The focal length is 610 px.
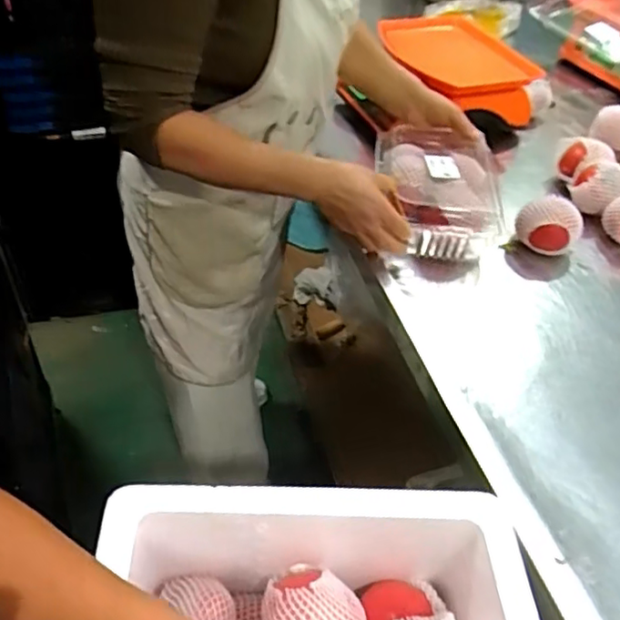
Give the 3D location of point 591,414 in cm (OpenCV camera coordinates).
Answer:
(30.5, 11.4, 67.2)

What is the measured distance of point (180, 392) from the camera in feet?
3.704

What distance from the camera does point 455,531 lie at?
21.97 inches

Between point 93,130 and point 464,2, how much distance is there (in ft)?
3.049

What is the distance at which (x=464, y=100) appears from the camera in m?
1.041

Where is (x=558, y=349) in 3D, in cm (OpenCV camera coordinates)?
(30.9, 4.9, 77.2)

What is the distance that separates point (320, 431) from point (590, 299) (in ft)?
2.240

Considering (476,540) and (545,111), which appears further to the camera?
(545,111)

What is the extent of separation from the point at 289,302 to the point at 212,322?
59.0 centimetres

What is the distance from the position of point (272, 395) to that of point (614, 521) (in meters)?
1.141

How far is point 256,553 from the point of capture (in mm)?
588

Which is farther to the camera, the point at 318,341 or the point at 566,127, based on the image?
the point at 318,341

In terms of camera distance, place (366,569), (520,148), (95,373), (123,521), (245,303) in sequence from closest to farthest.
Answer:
(123,521) → (366,569) → (245,303) → (520,148) → (95,373)

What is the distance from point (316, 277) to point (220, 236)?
0.689m

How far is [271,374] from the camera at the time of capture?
1.673 m

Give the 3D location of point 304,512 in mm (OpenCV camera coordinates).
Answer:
(-5, 177, 536)

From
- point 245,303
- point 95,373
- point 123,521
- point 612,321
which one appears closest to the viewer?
point 123,521

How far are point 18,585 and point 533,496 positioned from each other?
1.545 ft

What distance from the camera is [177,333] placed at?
3.404ft

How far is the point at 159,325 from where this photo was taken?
1045mm

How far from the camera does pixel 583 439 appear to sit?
648 mm

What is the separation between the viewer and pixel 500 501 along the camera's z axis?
57.1cm

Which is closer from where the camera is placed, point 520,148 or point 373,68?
point 373,68
